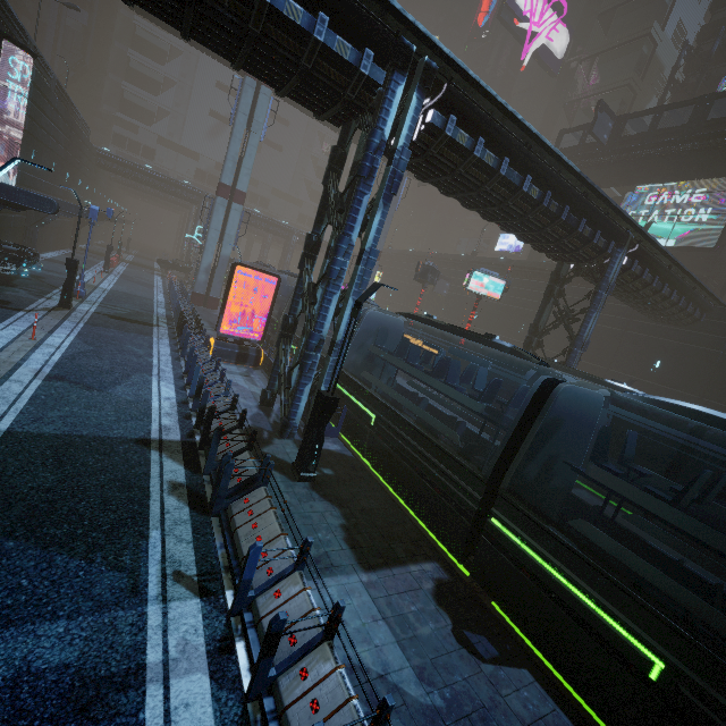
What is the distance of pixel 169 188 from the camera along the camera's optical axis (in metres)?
49.4

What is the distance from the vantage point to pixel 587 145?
34.3 m

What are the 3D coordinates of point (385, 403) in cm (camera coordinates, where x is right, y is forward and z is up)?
(71, 1169, -130)

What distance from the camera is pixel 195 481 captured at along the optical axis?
8375 mm

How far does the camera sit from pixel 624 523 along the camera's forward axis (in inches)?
451

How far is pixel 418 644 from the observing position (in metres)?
6.11

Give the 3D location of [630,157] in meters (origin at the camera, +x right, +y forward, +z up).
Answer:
(22.93, 31.16, 17.67)

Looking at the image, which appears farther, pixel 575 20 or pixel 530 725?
pixel 575 20

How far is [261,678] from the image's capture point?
4477 millimetres

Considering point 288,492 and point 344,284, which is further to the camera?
point 344,284

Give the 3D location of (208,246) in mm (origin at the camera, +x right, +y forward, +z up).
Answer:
(-12737, 29859, 9564)

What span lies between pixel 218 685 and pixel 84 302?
2257 cm

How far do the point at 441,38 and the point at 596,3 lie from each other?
34685 mm

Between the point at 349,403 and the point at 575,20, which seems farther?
the point at 575,20

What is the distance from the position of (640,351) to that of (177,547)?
32.3 m

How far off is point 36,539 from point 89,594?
1464 mm

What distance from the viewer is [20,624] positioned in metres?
4.56

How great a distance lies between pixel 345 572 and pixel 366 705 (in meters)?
2.31

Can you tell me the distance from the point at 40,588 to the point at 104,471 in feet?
9.79

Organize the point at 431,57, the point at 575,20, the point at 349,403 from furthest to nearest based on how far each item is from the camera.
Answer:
the point at 575,20, the point at 349,403, the point at 431,57

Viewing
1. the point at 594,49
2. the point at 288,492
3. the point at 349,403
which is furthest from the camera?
the point at 594,49

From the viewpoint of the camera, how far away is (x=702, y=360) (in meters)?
24.2

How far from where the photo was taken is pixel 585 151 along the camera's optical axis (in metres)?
34.3
